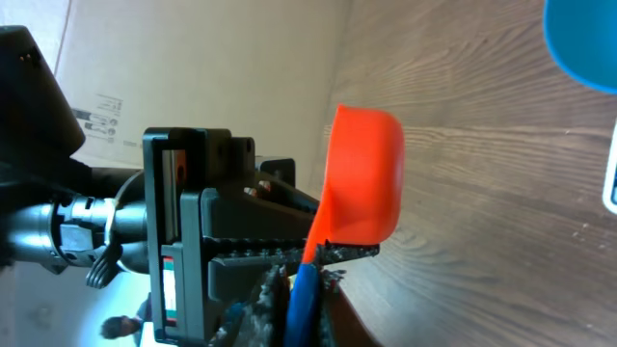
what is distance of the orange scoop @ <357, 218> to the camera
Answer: Close to 120 millimeters.
